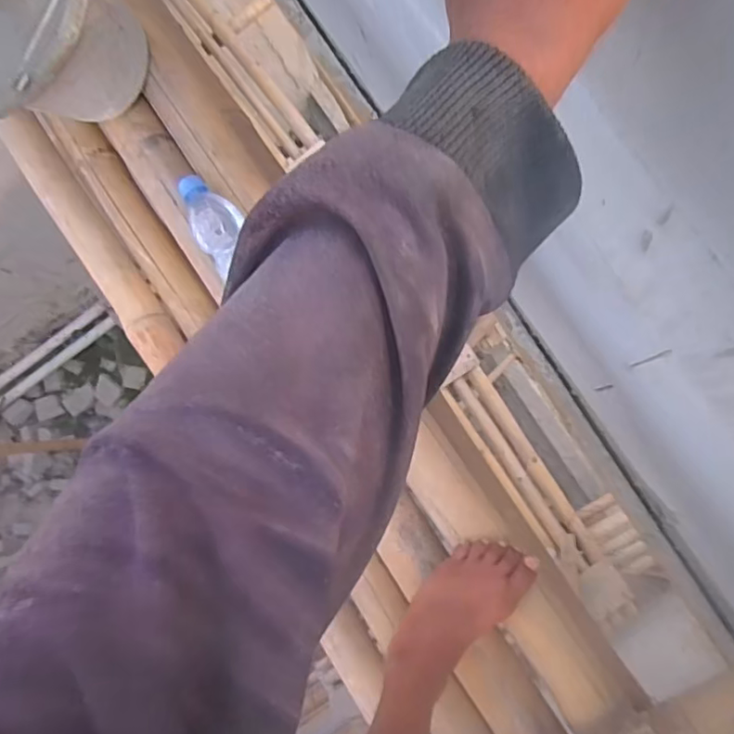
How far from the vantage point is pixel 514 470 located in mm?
2129

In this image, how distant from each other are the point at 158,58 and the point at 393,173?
80.1 centimetres

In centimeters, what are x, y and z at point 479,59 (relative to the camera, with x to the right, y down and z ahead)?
(3.5, -9.2, 17.7)

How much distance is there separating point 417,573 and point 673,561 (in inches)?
33.42

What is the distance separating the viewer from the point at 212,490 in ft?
0.481

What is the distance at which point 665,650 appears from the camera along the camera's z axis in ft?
6.133

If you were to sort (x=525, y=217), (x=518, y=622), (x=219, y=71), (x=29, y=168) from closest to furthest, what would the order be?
(x=525, y=217) < (x=518, y=622) < (x=29, y=168) < (x=219, y=71)

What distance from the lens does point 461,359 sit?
7.059 feet

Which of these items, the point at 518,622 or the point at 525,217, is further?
the point at 518,622

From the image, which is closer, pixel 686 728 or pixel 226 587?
pixel 226 587

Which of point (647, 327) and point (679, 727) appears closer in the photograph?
point (647, 327)

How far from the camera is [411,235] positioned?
0.170 metres

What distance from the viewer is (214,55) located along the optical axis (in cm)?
259.8

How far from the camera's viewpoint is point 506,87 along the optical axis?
0.178 metres

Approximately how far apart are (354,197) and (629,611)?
2222 mm

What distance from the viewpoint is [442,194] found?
0.552 ft

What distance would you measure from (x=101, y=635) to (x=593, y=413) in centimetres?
125.6

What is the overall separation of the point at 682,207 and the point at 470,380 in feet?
6.050

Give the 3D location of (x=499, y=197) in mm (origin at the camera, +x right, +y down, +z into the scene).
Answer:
(44, -55, 187)

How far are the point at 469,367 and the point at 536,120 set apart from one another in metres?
1.982

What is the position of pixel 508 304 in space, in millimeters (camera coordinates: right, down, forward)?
(337, -144, 1333)

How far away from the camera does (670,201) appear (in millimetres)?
366

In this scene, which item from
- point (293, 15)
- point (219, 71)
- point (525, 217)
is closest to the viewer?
point (525, 217)
